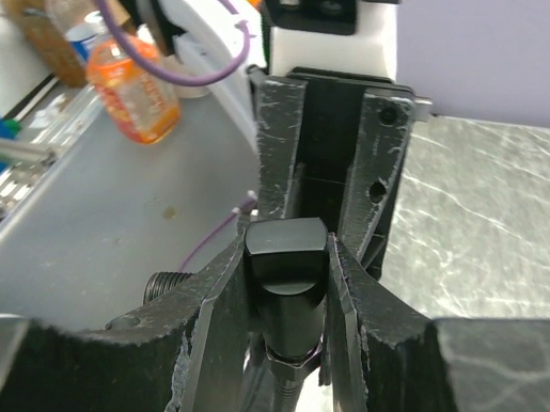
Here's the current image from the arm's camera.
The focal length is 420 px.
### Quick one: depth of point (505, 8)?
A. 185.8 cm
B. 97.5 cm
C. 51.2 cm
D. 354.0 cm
C.

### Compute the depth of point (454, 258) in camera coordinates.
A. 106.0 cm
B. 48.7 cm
B.

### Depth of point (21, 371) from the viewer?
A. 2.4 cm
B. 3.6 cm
B.

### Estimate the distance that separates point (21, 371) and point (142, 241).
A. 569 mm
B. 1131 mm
A.

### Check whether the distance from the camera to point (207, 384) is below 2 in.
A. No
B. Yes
A.

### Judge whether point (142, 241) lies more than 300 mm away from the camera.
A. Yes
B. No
A.

